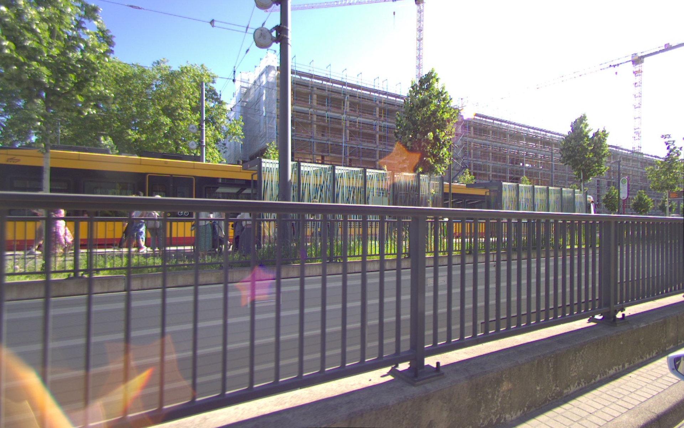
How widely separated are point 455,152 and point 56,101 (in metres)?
58.6

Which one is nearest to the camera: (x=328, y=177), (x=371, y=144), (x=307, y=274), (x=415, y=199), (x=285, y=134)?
(x=307, y=274)

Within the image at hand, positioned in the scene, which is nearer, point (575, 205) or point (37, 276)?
point (37, 276)

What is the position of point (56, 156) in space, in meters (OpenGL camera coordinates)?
(-8.79, 1.78, -10.71)

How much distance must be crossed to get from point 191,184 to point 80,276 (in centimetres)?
709

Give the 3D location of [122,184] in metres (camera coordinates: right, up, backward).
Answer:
(-8.60, 1.18, -13.54)

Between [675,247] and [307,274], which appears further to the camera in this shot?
[307,274]

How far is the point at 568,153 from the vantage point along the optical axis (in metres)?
16.6

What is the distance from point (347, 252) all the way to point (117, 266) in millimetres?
4956

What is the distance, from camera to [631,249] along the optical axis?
3689mm

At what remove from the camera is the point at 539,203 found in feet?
55.8

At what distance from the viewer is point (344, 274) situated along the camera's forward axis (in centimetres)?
838

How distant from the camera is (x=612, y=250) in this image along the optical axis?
361 centimetres

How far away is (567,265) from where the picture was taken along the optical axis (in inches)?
120

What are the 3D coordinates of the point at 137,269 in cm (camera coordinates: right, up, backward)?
(-413, -100, -698)

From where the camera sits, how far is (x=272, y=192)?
33.4 ft

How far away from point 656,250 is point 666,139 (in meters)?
24.6

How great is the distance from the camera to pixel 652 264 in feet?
13.1

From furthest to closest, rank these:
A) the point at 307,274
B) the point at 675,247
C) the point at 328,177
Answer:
the point at 328,177, the point at 307,274, the point at 675,247

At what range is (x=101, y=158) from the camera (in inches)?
445

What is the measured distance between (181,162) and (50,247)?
4842 millimetres

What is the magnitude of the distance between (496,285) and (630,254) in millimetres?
7910

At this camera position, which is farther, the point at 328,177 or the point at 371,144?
the point at 371,144
